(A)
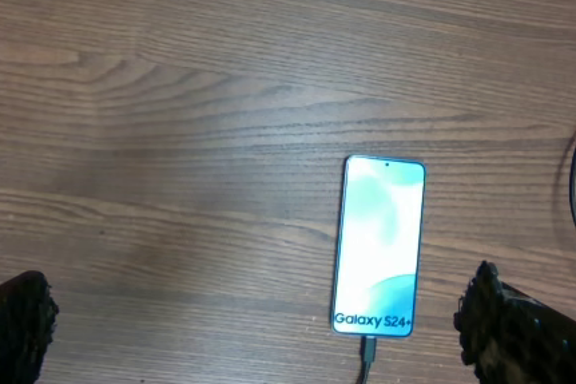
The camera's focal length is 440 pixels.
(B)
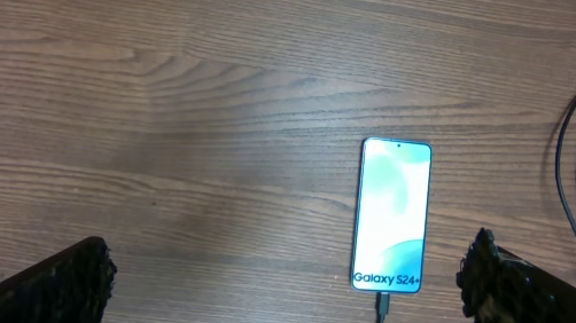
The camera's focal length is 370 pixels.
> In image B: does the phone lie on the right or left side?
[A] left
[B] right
B
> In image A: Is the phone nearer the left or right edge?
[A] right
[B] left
A
